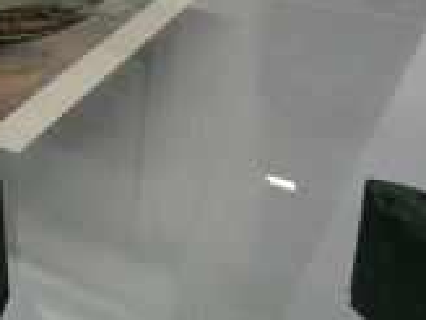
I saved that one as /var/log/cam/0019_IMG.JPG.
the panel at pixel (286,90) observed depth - 21.7 centimeters
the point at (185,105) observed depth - 21.6 centimeters
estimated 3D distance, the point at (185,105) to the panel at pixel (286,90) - 3.8 centimeters
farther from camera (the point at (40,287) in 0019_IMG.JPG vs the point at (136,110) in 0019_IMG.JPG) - the point at (136,110) in 0019_IMG.JPG
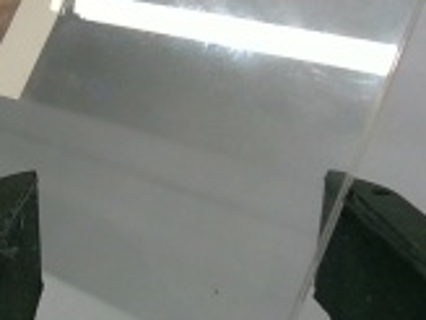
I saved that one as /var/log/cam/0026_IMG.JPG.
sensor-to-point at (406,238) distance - 8.4 centimeters
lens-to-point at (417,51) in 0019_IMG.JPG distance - 22.5 centimeters
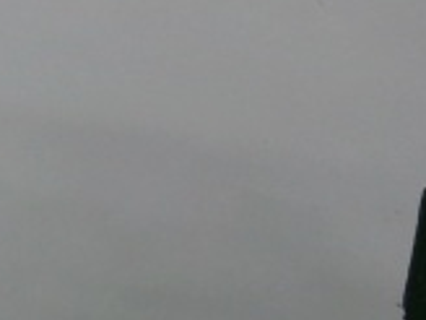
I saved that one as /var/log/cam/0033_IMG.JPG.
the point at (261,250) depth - 16.4 centimeters
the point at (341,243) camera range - 17.3 centimeters
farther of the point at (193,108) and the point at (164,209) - the point at (193,108)
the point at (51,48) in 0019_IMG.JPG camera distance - 17.2 centimeters
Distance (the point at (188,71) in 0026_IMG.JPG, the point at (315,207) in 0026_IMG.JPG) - 7.9 centimeters
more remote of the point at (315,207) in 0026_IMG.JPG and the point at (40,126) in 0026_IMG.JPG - the point at (40,126) in 0026_IMG.JPG
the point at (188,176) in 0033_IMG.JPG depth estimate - 17.5 centimeters
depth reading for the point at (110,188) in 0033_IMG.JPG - 16.4 centimeters
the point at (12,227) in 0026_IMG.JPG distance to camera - 8.3 centimeters
